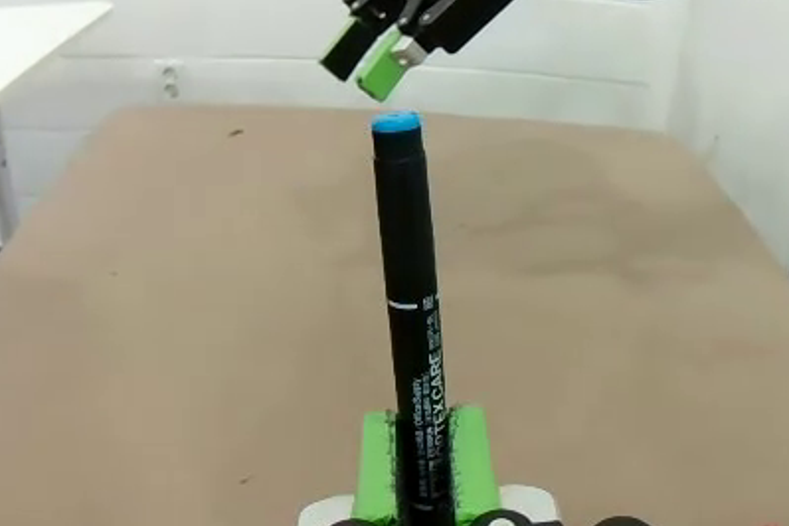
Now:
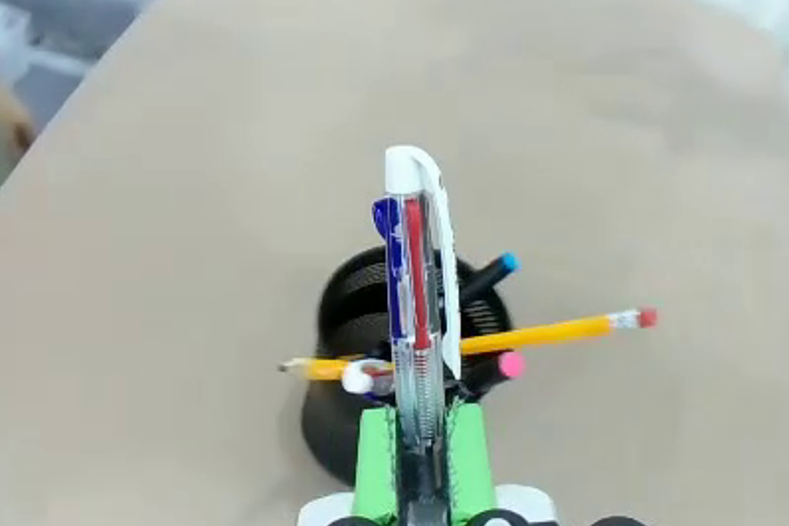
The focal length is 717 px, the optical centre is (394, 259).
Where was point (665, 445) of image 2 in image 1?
out of view
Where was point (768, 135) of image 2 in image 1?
[722, 238]
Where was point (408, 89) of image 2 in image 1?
[308, 304]
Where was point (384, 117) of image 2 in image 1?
[288, 344]
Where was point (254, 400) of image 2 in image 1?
out of view
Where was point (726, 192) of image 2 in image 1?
[706, 314]
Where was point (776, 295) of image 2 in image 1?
out of view
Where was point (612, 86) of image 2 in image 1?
[540, 238]
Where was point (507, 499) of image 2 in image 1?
on the gripper
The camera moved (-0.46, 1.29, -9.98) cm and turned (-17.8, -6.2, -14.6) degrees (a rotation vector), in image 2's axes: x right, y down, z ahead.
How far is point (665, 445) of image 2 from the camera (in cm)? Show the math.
In image 1: out of view, so can't triangulate
Depth by eye ≈ 38.2 cm
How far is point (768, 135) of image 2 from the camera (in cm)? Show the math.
In image 1: (722, 238)
Lens distortion: too large to triangulate
Depth by eye ≈ 58.7 cm
